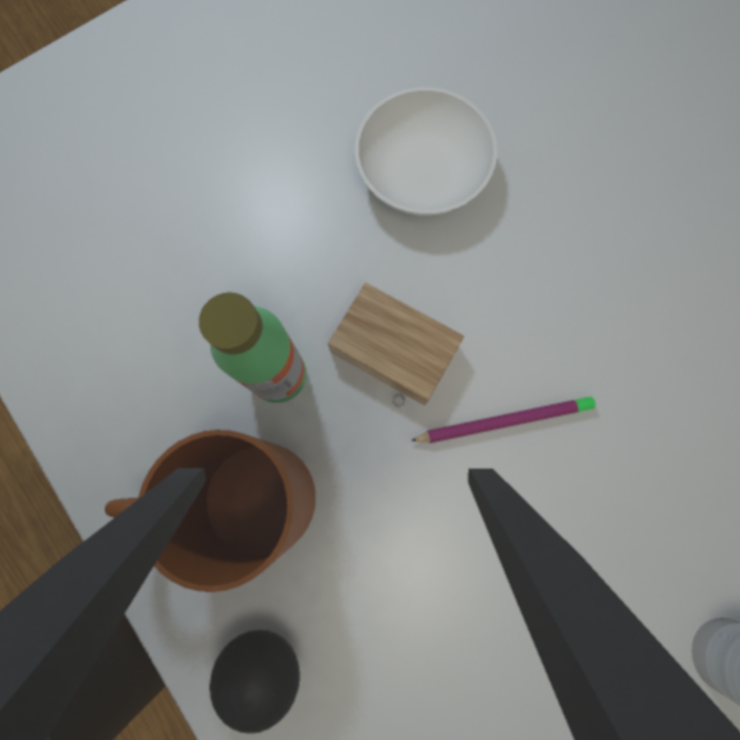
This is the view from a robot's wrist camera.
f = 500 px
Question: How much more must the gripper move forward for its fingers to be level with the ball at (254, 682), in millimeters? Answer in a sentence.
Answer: Along the tool axis, the ball at (254, 682) sits beyond the tool tip by 98 millimeters.

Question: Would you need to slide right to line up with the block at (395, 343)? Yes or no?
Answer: Yes.

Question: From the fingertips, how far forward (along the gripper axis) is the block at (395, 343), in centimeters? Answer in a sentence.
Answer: Depth-wise, along the approach, the block at (395, 343) lies in front of the fingers by 21.3 centimeters.

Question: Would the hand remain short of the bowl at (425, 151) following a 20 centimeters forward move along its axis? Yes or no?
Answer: Yes.

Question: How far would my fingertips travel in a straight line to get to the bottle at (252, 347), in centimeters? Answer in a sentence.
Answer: The bottle at (252, 347) is located 13.0 centimeters from the end effector's fingertips.

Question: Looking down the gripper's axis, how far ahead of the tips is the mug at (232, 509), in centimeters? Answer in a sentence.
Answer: Depth-wise, along the approach, the mug at (232, 509) lies in front of the fingers by 18.6 centimeters.

